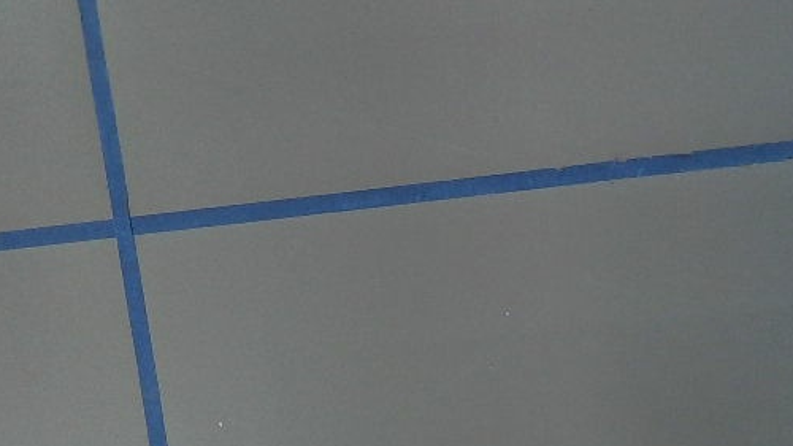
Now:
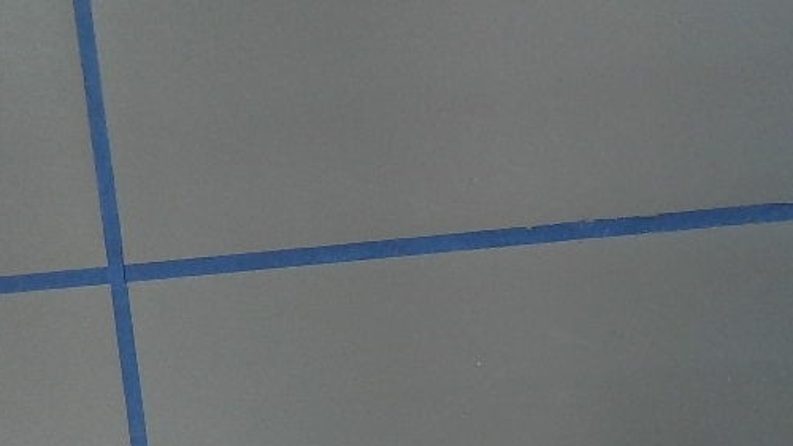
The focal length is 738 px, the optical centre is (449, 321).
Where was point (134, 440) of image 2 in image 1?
[147, 401]
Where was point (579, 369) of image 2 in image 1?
[612, 316]
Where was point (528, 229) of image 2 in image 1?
[558, 170]
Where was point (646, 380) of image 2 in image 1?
[682, 327]
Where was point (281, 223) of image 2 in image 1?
[296, 168]
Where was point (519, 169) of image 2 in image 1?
[547, 106]
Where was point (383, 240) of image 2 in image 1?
[404, 185]
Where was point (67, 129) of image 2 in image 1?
[65, 73]
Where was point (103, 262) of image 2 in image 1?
[108, 215]
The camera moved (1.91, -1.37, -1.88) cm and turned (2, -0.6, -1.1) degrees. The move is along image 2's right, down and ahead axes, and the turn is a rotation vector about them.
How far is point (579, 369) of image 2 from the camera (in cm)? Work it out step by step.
Match in image 1: (612, 316)
Lens distortion: small
With the camera's turn undone = (612, 316) rotated by (-2, 0.6, 1.1) degrees = (620, 345)
Parallax in x = 620 - 579 = 41 px
Pixels from centre = 620 - 449 = 171 px
Depth = (focal length * move right - pixels from centre * move ahead) / parallax = (738 * 1.91 - 171 * (-1.88)) / 41 = (1409.58 - (-321.48)) / 41 = 1731.06 / 41 = 42.2 cm
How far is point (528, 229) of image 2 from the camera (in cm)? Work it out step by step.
Match in image 1: (558, 170)
Lens distortion: small
With the camera's turn undone = (558, 170) rotated by (-2, 0.6, 1.1) degrees = (568, 199)
Parallax in x = 568 - 528 = 40 px
Pixels from centre = 568 - 449 = 119 px
Depth = (focal length * move right - pixels from centre * move ahead) / parallax = (738 * 1.91 - 119 * (-1.88)) / 40 = (1409.58 - (-223.72)) / 40 = 1633.3 / 40 = 40.8 cm
